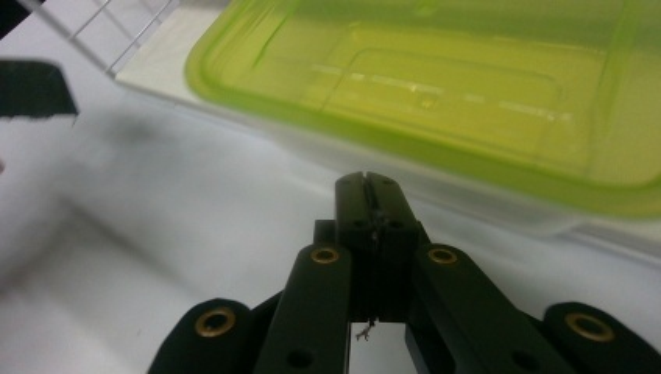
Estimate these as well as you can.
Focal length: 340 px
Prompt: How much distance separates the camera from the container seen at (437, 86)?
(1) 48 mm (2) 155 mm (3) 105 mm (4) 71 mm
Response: (2)

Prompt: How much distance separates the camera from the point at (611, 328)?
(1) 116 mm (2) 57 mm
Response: (2)

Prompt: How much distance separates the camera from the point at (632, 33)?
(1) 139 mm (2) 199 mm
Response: (1)

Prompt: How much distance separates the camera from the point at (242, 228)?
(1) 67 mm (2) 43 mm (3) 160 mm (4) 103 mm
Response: (3)

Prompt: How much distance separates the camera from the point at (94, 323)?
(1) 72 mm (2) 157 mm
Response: (2)

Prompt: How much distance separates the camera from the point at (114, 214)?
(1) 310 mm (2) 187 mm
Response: (2)

